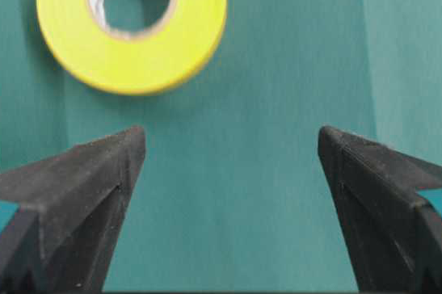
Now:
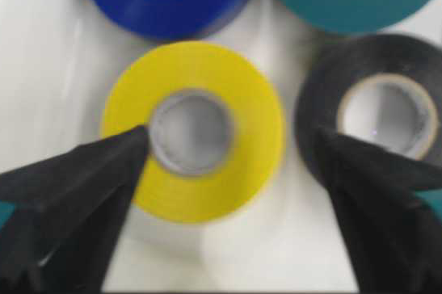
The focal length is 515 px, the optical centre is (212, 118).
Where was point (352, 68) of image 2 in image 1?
out of view
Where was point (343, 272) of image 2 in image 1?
out of view
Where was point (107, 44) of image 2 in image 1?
out of view
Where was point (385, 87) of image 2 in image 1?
out of view
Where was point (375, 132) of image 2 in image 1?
out of view
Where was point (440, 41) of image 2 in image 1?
out of view
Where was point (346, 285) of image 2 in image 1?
out of view
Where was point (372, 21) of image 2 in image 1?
out of view
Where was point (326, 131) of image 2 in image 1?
on the gripper
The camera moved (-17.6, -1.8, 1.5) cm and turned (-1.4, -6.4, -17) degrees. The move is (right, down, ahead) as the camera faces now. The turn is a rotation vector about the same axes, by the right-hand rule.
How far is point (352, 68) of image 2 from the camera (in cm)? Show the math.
Same point in image 1: out of view, so can't triangulate
Depth ≈ 19.4 cm
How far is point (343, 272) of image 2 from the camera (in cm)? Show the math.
Same point in image 1: out of view, so can't triangulate
Depth ≈ 21.3 cm
